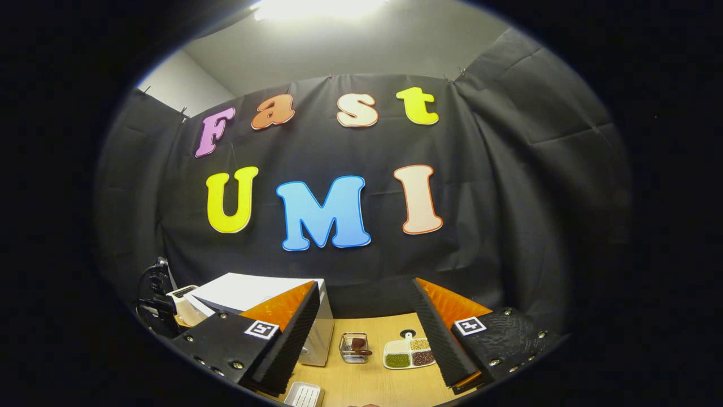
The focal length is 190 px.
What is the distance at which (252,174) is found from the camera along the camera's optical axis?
0.633 meters

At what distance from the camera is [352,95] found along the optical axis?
714mm

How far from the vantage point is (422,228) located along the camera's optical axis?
0.675 meters

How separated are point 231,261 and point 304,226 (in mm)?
399

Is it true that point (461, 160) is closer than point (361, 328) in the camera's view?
No

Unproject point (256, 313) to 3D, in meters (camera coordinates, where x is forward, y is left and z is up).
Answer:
(0.078, 0.066, -0.075)

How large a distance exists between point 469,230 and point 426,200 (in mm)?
237

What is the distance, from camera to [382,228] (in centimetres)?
67.8

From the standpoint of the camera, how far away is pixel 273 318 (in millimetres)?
77

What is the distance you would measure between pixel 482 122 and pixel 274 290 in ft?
3.735

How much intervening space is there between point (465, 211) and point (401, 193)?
0.954 ft

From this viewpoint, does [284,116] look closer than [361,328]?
No

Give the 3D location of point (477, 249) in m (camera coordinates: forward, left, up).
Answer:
(0.627, -0.484, -0.201)

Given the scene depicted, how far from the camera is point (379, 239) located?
67.2 centimetres

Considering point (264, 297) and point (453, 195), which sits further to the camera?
point (453, 195)

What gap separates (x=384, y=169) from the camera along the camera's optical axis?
70.2cm

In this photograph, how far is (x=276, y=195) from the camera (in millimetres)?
654

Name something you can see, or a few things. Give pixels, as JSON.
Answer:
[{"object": "small white ribbed tray", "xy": [304, 394]}, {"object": "metal cup", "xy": [353, 347]}]
